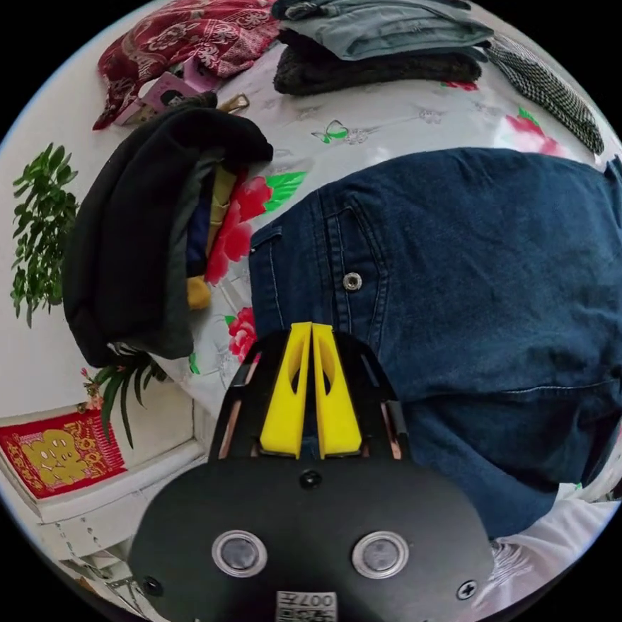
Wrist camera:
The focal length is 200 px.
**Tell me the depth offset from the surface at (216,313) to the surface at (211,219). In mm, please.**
about -43 mm

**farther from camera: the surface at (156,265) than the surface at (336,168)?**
no

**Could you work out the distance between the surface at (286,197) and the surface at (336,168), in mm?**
about 86 mm

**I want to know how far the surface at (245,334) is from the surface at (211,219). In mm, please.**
about 193 mm

